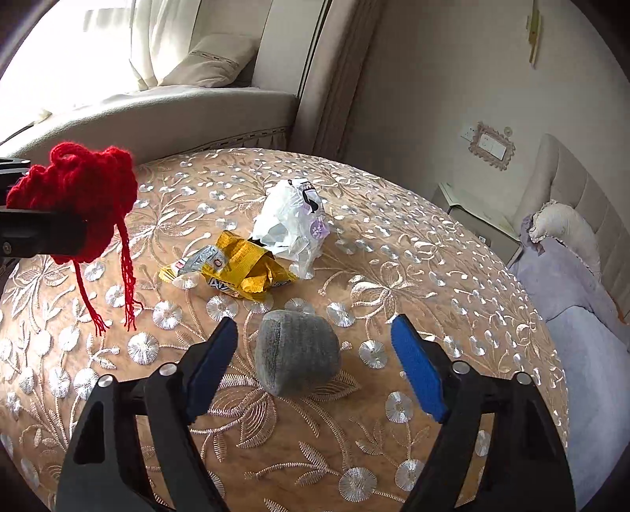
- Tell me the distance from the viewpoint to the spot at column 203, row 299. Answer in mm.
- 176 millimeters, roughly.
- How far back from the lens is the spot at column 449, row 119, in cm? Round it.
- 98 centimeters or so.
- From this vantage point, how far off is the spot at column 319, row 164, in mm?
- It's 480 millimeters away.
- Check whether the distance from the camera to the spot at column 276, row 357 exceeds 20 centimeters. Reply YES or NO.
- NO
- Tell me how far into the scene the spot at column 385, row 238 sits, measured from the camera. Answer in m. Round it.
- It's roughly 0.31 meters from the lens.
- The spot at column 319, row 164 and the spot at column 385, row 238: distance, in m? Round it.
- 0.25 meters
